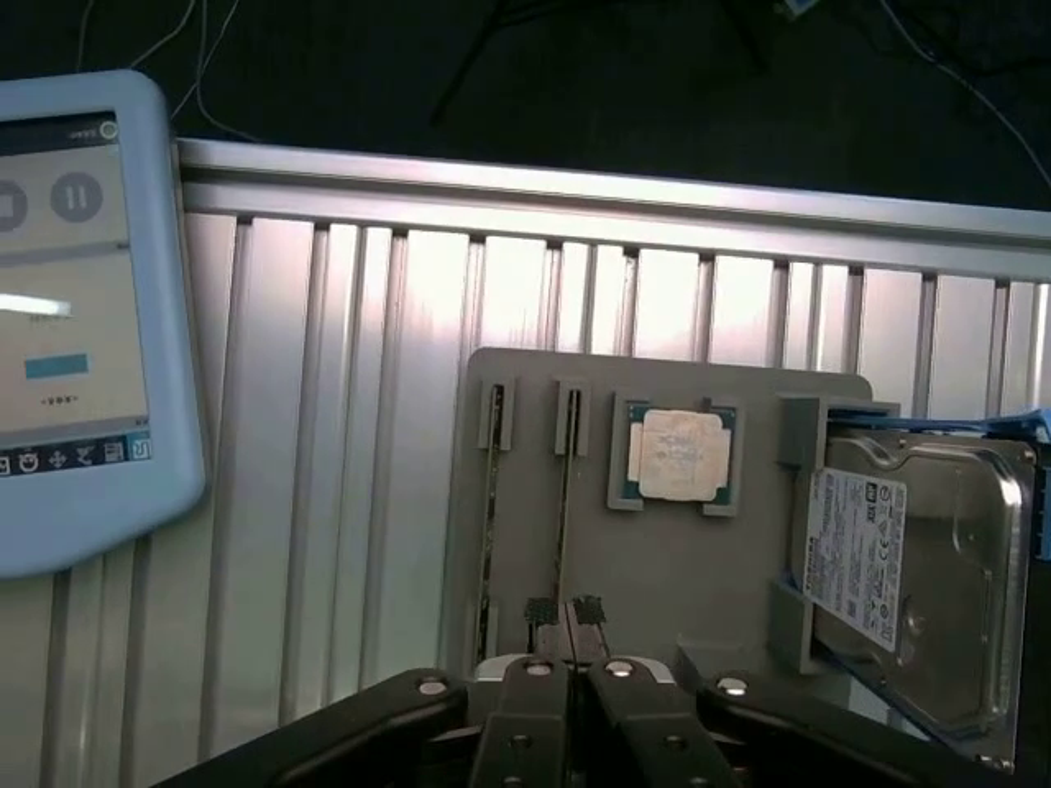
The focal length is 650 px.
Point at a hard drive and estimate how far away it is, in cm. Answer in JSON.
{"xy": [950, 668], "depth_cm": 20.4}
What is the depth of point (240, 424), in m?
0.327
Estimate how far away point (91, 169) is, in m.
0.296
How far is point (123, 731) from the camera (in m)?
0.326
